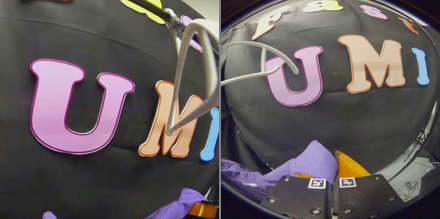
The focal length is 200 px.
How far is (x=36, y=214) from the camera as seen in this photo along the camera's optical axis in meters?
0.495

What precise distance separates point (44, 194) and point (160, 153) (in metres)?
0.447

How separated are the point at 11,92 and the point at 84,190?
0.395 m

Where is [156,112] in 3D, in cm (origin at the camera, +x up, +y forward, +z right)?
(-0.4, 68.3, 16.4)

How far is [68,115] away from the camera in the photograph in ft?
1.808

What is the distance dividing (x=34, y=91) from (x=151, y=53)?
1.471 ft

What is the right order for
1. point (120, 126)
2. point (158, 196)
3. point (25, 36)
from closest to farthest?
point (25, 36)
point (120, 126)
point (158, 196)

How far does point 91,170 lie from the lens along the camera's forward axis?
58.4 centimetres

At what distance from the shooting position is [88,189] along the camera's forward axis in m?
0.584

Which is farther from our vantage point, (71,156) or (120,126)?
(120,126)

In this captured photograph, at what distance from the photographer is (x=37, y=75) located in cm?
50.3

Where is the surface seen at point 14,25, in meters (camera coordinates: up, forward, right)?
(0.274, 0.470, -0.223)

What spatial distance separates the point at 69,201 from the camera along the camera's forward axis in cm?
55.3

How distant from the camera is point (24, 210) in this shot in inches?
18.69

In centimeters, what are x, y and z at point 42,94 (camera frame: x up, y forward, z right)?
(4.8, 51.0, -17.5)

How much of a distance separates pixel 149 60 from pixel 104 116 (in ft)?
0.937

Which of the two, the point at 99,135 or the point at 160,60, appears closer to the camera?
the point at 99,135

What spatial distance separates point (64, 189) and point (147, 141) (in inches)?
12.96

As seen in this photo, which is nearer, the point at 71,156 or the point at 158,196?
the point at 71,156

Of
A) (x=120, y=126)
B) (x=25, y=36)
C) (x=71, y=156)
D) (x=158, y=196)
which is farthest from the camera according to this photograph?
(x=158, y=196)

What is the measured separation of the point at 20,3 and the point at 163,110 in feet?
1.901

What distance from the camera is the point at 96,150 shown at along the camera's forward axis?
1.946ft

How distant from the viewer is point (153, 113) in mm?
694
